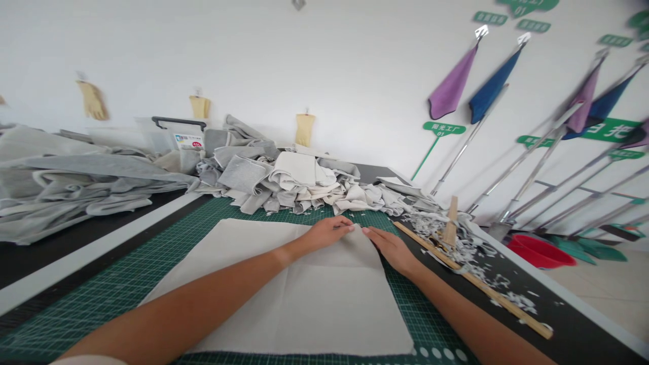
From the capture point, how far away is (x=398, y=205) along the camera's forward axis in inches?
23.35

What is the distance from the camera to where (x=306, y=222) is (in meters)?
0.473

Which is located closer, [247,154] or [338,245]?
[338,245]

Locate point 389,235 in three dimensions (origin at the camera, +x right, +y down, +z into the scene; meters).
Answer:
(0.157, 0.165, 0.358)

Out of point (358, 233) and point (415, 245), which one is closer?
point (358, 233)

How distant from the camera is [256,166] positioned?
51.5cm

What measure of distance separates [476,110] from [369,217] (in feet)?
4.185

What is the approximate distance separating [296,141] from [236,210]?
884 millimetres

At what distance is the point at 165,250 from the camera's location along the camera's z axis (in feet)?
1.075

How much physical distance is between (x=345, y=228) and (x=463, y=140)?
4.841ft

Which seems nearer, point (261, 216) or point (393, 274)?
point (393, 274)

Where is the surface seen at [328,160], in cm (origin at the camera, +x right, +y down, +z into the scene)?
(3.2, -11.7, 67.8)

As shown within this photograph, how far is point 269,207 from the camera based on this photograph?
19.69 inches

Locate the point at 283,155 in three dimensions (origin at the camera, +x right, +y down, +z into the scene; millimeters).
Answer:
(-146, -129, 600)

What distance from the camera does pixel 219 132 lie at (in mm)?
632

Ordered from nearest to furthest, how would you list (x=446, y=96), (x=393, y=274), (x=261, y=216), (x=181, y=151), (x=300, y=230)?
1. (x=393, y=274)
2. (x=300, y=230)
3. (x=261, y=216)
4. (x=181, y=151)
5. (x=446, y=96)

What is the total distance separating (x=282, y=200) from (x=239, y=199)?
5.47 inches

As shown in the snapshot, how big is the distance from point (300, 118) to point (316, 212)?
3.076 feet

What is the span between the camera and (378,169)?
1.239 metres

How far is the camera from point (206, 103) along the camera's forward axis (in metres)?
1.094

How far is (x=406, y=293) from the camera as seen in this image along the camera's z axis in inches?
11.82

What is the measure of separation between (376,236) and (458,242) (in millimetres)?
317

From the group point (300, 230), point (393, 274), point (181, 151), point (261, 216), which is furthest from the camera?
point (181, 151)
